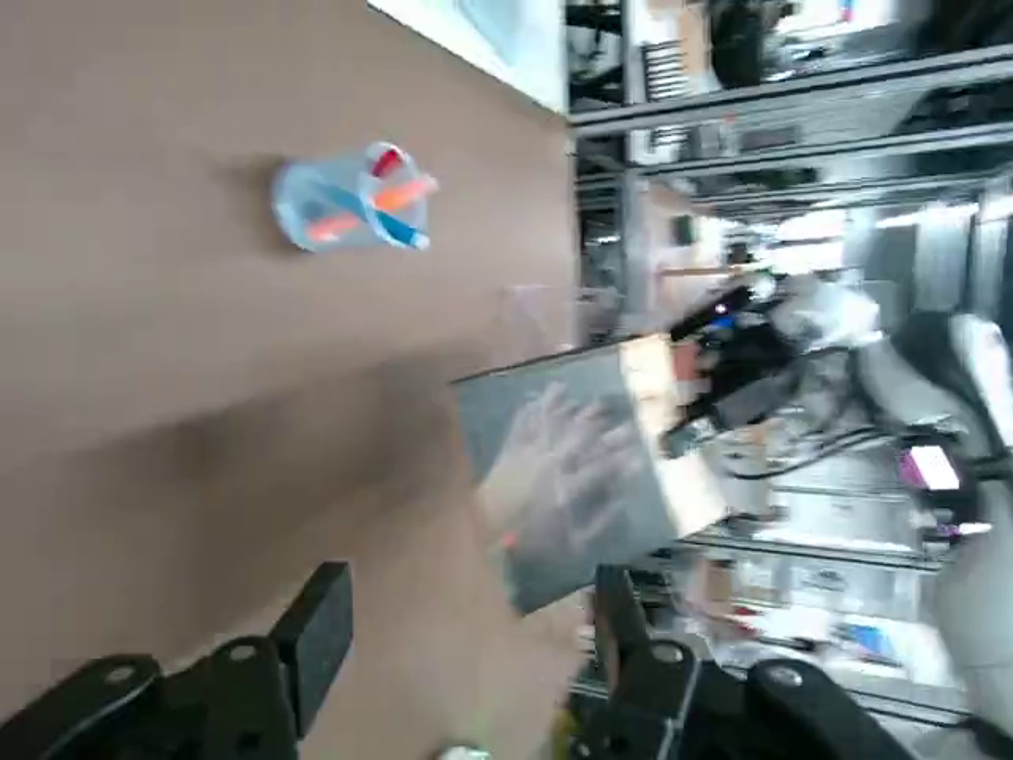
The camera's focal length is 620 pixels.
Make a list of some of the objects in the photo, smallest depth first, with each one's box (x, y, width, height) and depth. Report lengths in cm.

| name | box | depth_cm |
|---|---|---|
| blue marker | [317, 184, 110, 65] | 54.9 |
| clear plastic cup | [272, 142, 165, 111] | 56.5 |
| orange marker | [309, 176, 128, 66] | 56.5 |
| white paper sheet | [369, 0, 198, 112] | 102.8 |

